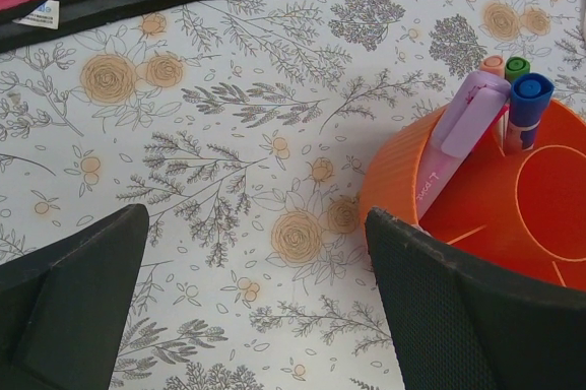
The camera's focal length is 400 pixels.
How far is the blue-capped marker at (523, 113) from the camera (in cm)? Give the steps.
Actual size ≈ 1.5 cm
Opposite edges: (509, 111), (540, 117)
Apparent size = √((540 − 509)² + (117 − 111)²) = 32 px
Distance = focal length × actual size / apparent size = 400 × 1.5 / 32 = 18.8 cm
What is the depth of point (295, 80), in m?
0.32
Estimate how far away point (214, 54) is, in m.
0.31
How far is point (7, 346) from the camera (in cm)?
6.8
